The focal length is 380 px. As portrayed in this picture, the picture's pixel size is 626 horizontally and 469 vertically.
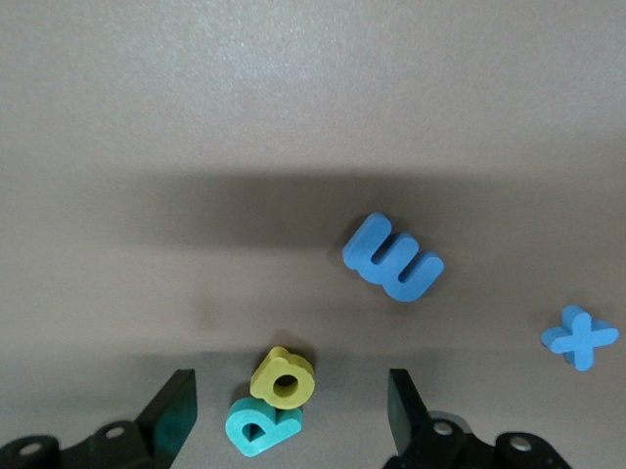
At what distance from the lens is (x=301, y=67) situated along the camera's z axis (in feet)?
0.440

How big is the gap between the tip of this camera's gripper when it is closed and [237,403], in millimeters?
29

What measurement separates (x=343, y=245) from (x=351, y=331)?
0.040 meters

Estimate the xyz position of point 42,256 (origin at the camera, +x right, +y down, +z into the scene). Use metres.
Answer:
(-0.108, 0.007, 0.148)

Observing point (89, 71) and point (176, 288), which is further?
point (176, 288)

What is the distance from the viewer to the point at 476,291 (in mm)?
163

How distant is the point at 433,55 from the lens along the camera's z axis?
135mm

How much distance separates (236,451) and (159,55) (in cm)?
17.5

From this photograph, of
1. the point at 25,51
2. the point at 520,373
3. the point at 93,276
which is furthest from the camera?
the point at 520,373

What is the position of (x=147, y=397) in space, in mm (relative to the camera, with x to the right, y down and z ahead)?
(-76, 71, 170)

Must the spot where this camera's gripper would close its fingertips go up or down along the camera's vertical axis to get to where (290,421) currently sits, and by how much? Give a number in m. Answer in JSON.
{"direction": "down", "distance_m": 0.020}

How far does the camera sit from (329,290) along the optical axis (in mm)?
159

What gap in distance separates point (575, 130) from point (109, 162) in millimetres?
178

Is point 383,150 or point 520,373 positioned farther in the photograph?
point 520,373

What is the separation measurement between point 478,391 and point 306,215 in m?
0.119

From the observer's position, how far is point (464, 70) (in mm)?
137

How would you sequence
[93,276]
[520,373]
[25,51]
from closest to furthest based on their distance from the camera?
1. [25,51]
2. [93,276]
3. [520,373]

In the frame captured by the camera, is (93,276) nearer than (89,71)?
No

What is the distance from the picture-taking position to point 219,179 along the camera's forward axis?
5.66 inches

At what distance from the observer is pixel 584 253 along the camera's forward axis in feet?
0.528

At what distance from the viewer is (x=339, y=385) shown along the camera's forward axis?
17.3 centimetres

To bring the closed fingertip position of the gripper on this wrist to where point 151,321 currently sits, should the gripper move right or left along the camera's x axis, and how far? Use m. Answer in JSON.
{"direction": "left", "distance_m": 0.059}

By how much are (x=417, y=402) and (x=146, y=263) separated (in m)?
0.114

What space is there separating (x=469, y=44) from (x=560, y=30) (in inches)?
1.32

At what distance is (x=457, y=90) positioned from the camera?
0.456 ft

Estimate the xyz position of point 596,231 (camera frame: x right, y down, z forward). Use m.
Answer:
(0.118, -0.003, 0.158)

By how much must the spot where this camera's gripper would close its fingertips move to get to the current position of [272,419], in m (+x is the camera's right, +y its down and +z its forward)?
(-0.009, 0.019, 0.005)
